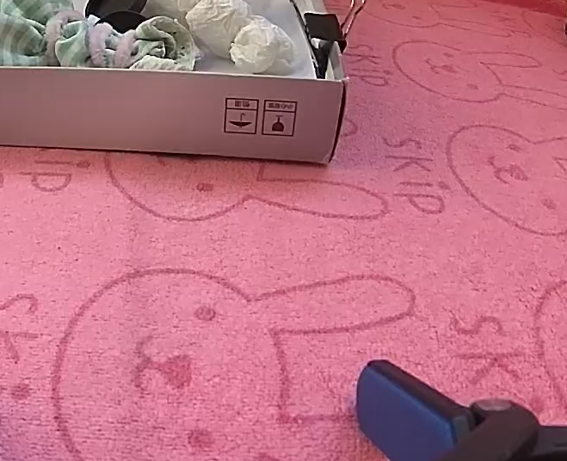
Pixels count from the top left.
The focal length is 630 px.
Prompt: I'm trying to tell which is farther from the camera, the surface at 172,233 or the surface at 70,376.
Response: the surface at 172,233

Prompt: the depth at the surface at 168,334? In centimeters, please. Round it.
Response: 17 cm

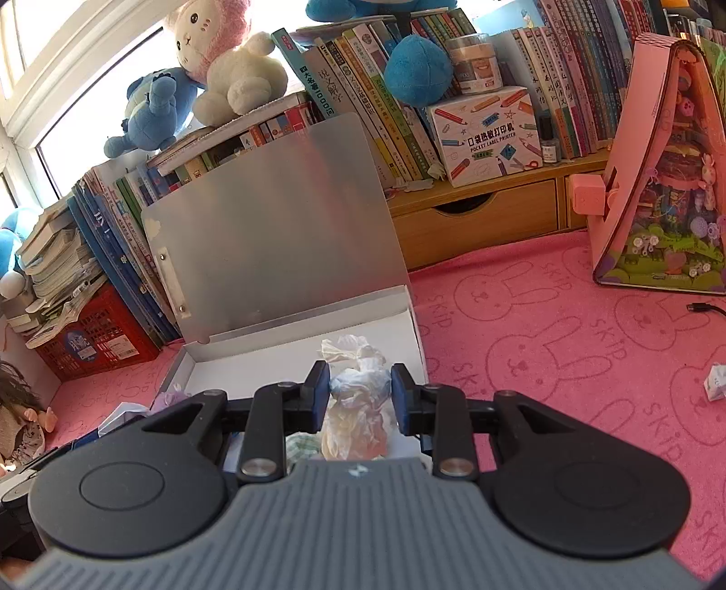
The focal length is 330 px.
Prompt: I'm trying to tell which is farther from the camera, the surface at 314,135 or the surface at 242,243.
Response: the surface at 242,243

Prompt: the depth at the surface at 350,441? In centimeters, please. Round it.
Response: 12 cm

